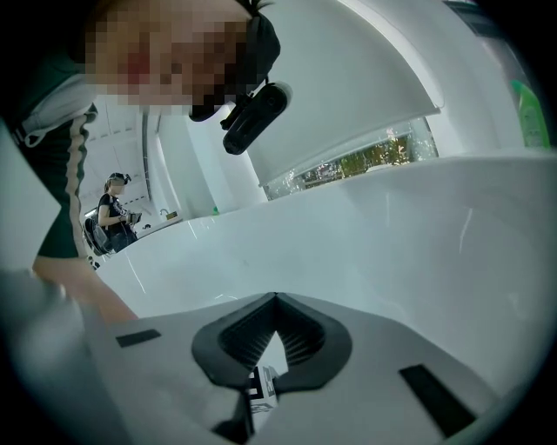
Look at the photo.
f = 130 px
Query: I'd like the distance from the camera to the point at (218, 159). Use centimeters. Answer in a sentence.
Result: The point at (218, 159) appears at a camera distance of 53.6 centimeters.
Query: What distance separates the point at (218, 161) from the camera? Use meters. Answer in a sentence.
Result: Relative to the camera, the point at (218, 161) sits at a depth of 0.541 meters.
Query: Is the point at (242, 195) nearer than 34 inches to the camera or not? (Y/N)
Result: Y
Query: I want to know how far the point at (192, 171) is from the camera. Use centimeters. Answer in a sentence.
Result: The range from the camera to the point at (192, 171) is 107.2 centimeters.
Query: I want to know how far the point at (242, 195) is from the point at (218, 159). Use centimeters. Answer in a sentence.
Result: Between the point at (242, 195) and the point at (218, 159), the distance is 20.3 centimeters.
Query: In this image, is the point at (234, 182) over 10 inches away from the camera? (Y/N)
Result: Y
